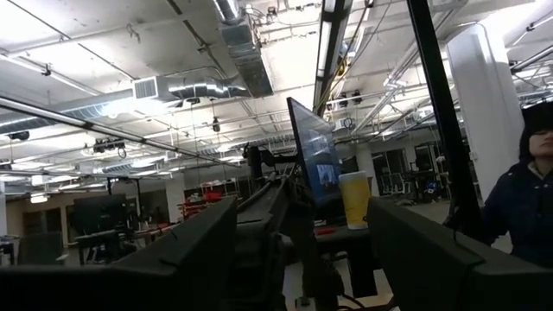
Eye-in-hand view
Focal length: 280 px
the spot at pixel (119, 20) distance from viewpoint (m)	2.83
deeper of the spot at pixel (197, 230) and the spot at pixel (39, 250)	spot at pixel (39, 250)
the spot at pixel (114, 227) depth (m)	3.82
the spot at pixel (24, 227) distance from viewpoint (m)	4.75
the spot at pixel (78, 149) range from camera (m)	5.16
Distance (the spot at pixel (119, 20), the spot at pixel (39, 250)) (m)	2.95
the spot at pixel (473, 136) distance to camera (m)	3.63
